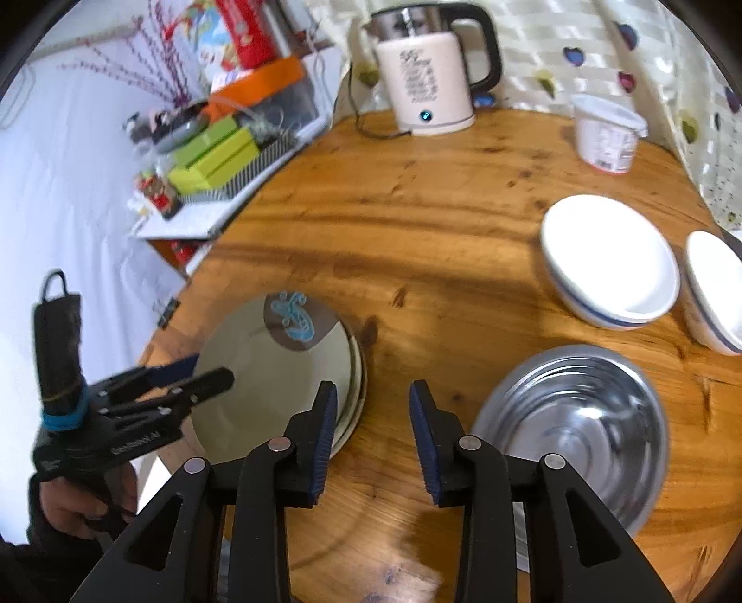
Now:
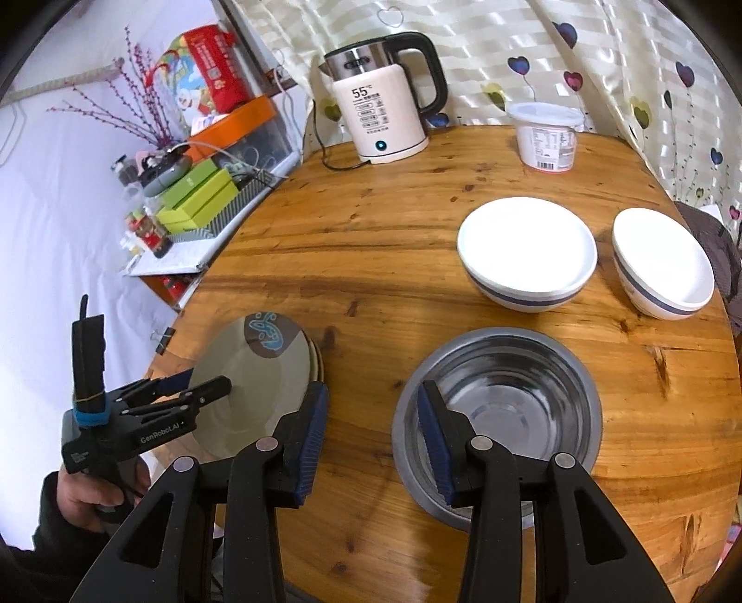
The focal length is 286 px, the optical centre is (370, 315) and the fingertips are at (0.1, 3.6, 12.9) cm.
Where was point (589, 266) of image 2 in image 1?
[671, 288]
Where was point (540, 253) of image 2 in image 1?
[616, 262]
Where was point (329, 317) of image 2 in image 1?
[371, 305]
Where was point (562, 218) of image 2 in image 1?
[643, 229]
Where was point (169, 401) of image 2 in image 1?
[155, 400]
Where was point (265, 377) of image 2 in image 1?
[290, 374]
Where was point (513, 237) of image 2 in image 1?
[593, 240]
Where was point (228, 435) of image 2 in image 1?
[233, 437]
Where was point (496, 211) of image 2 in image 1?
[578, 208]
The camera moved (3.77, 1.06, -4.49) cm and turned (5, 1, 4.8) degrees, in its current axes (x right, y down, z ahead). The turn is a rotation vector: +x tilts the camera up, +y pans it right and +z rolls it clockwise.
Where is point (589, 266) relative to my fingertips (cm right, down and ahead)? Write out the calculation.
Same point in image 1: (671, 288)
Lens distortion: too large to triangulate
Estimated depth ≈ 15.3 cm
Right of the camera ≈ 15.2 cm
Down from the camera ≈ -3.3 cm
From the fingertips = (right, down, depth) − fingertips = (15.2, -3.3, 15.3) − (0.1, 3.6, 12.9) = (15.1, -6.9, 2.4) cm
If I closed now, would that point be between the fingertips? no
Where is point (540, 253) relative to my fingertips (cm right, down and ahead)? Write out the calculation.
Same point in image 1: (616, 262)
Lens distortion: too large to triangulate
Estimated depth ≈ 20.4 cm
Right of the camera ≈ 14.1 cm
Down from the camera ≈ -5.1 cm
From the fingertips = (right, down, depth) − fingertips = (14.1, -5.1, 20.4) − (0.1, 3.6, 12.9) = (14.0, -8.7, 7.5) cm
If I closed now, would that point be between the fingertips? no
